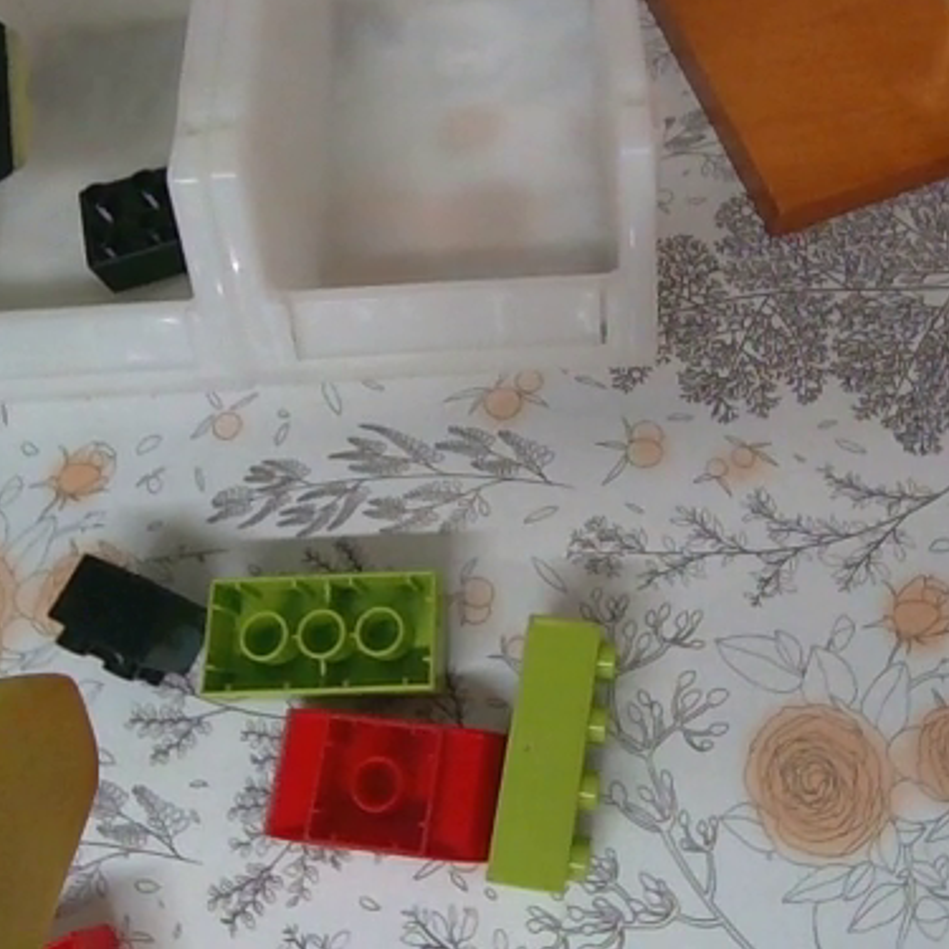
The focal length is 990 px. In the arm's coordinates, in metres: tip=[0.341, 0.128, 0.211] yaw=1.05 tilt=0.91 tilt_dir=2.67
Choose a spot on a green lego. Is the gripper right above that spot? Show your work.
Green lego: pixel (550, 785)
Going straight down, the gripper lands at: (630, 799)
Gap right in the image ≈ -0.019 m
Gap up in the image ≈ 0.002 m
Image right, in the arm's axes = (cos(yaw), sin(yaw)) = (cos(1.05), sin(1.05)) = (0.498, 0.867)
Image up, in the arm's axes = (-sin(yaw), cos(yaw)) = (-0.867, 0.498)
Move = gap right × image right + gap up × image up = -0.019 × (0.498, 0.867) + 0.002 × (-0.867, 0.498) = (-0.011, -0.015) m
Goal = tip + move = (0.341, 0.128) + (-0.011, -0.015) = (0.330, 0.113) m
Distance to move = √((-0.011)² + (-0.015)²) = 0.019 m
Lined up (within 0.02 m)? 0.019 < 0.02, so yes
